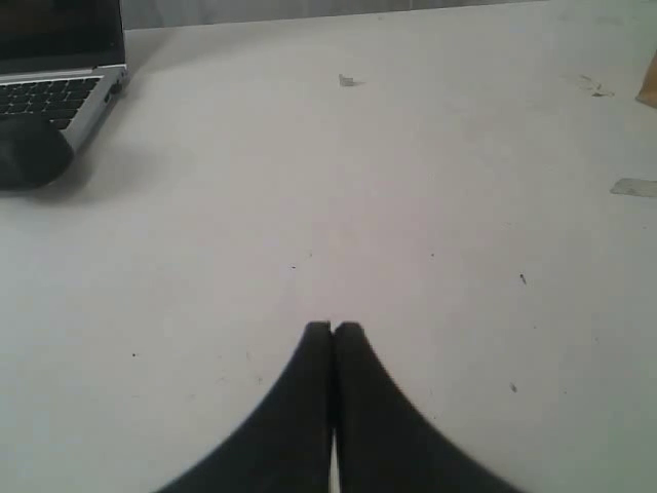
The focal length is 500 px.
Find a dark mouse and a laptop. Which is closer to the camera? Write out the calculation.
Dark mouse: at (31, 159), depth ≈ 38.0 cm
Laptop: at (56, 86), depth ≈ 51.1 cm
Depths: 38.0 < 51.1
Answer: dark mouse
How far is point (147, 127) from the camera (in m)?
0.481
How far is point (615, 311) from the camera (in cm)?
28.6
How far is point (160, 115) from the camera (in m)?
0.497
